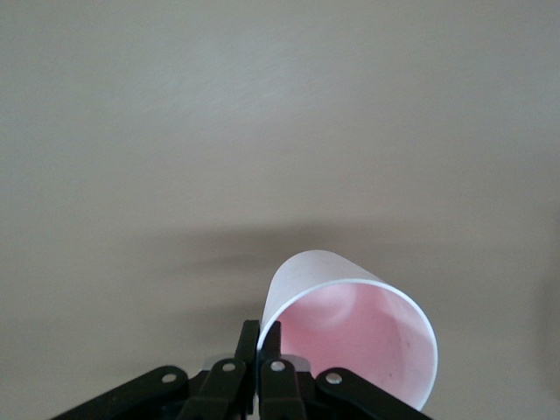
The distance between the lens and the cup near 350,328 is 20.6cm.
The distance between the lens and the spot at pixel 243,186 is 24.5cm.
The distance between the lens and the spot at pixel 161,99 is 23.2cm.
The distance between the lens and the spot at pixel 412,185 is 25.3cm.
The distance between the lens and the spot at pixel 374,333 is 18.5cm.
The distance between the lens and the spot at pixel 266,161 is 24.3cm.
